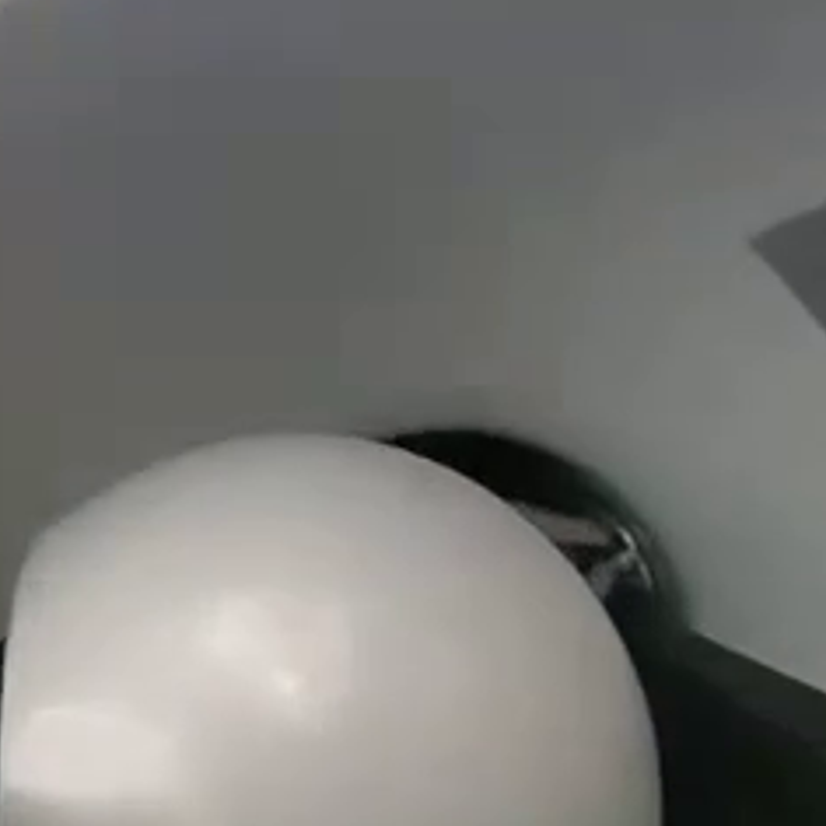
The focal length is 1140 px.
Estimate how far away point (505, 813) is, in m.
0.080
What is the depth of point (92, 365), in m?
0.126
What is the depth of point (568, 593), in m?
0.090
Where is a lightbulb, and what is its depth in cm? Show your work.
Location: (320, 726)
Edge pixels: (1, 775), (656, 775)
Apparent size = 656 − 1 = 655 px
True size ≈ 4.9 cm
Distance from the camera = focal length × true size ÷ apparent size = 1140 × 4.9 ÷ 655 = 8.5 cm
